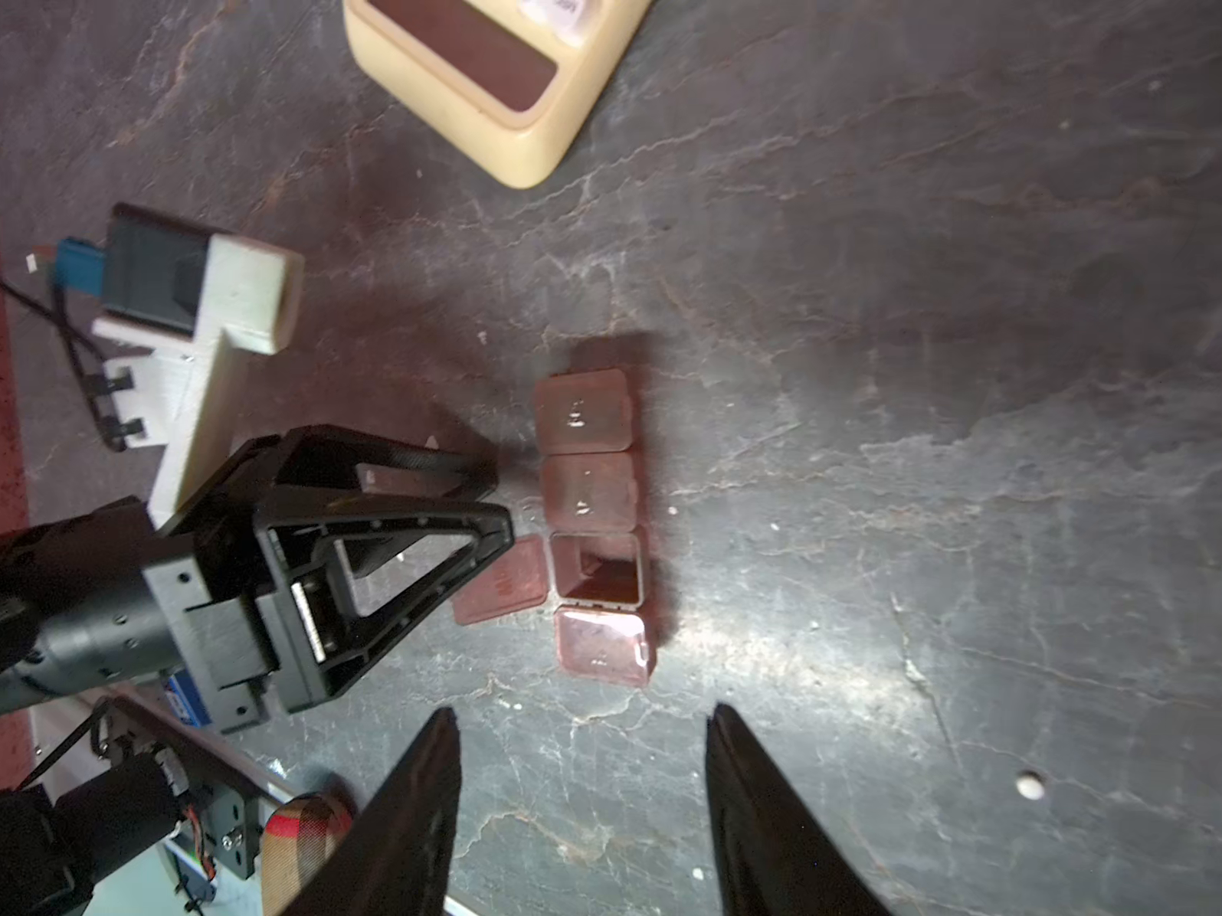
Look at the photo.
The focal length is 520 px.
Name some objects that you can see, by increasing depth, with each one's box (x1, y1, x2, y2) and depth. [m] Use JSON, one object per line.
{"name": "small white ball", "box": [1016, 770, 1046, 800], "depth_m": 0.164}
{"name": "brown plastic lid", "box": [534, 368, 634, 455], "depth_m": 0.194}
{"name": "brown plastic lid", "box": [542, 453, 639, 532], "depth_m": 0.197}
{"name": "brown plastic lid", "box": [555, 606, 652, 687], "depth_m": 0.202}
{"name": "brown plastic container", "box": [549, 533, 646, 611], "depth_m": 0.211}

